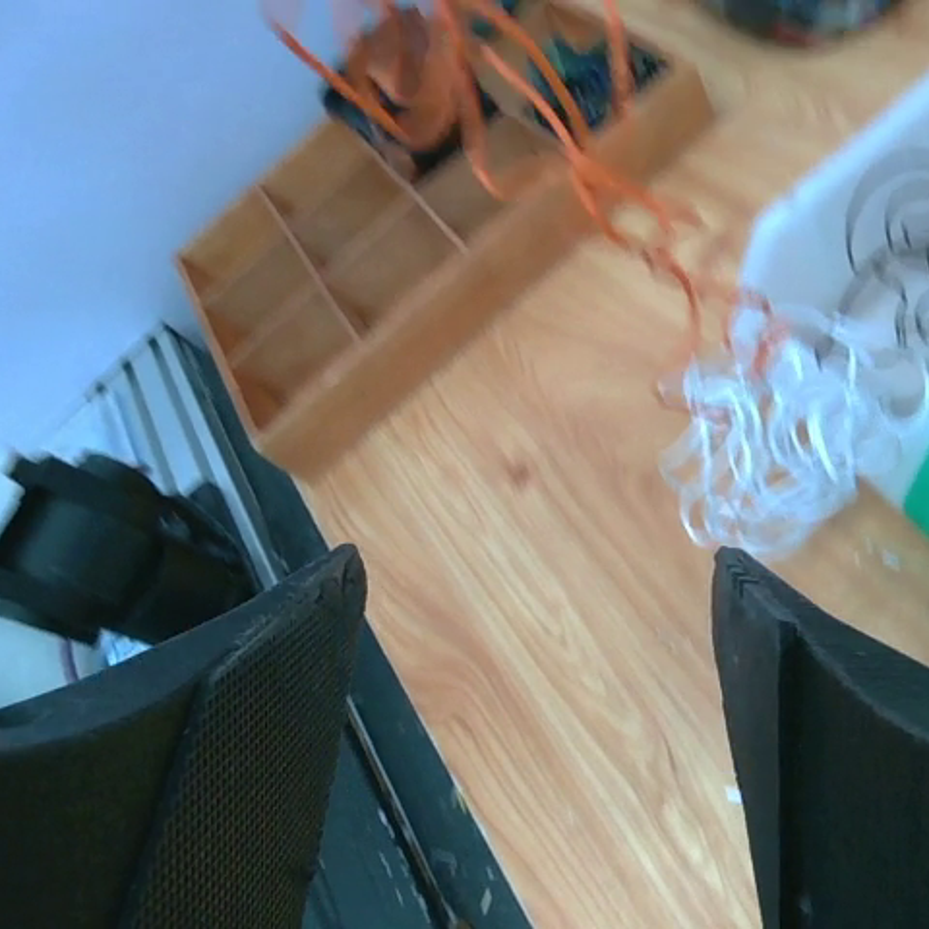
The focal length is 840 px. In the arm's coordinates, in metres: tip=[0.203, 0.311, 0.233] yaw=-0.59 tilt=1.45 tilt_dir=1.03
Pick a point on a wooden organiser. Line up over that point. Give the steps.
Wooden organiser: pixel (355, 269)
Spot straight below the gripper: (798, 794)
Error right in the picture ≈ -0.233 m
Error up in the picture ≈ 0.340 m
Picture right, in the arm's axes = (cos(yaw), sin(yaw)) = (cos(-0.59), sin(-0.59)) = (0.831, -0.556)
Picture up, in the arm's axes = (-sin(yaw), cos(yaw)) = (0.556, 0.831)
Move = error right × picture right + error up × picture up = -0.233 × (0.831, -0.556) + 0.340 × (0.556, 0.831) = (-0.005, 0.412) m
Target = tip + move = (0.203, 0.311) + (-0.005, 0.412) = (0.198, 0.723) m
Length of the move = √((-0.005)² + 0.412²) = 0.412 m
Lined up before the move (within 0.02 m)? 0.412 ≥ 0.02, so no
